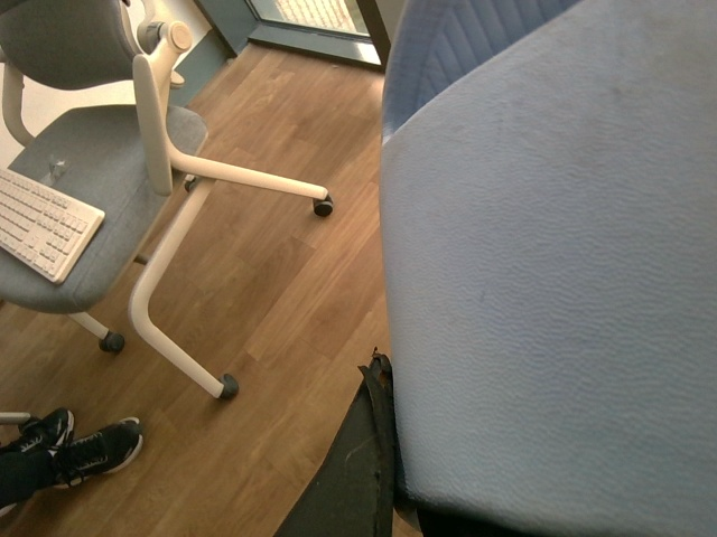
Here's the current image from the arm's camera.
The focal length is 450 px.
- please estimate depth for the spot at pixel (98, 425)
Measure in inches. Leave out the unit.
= 41.2
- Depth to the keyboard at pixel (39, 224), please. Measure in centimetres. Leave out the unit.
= 71.5
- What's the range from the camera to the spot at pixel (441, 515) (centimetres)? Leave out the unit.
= 6.6
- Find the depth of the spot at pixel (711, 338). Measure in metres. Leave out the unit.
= 0.062
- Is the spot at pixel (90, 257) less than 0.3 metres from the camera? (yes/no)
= No.
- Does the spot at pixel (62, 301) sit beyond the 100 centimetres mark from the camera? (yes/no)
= No.
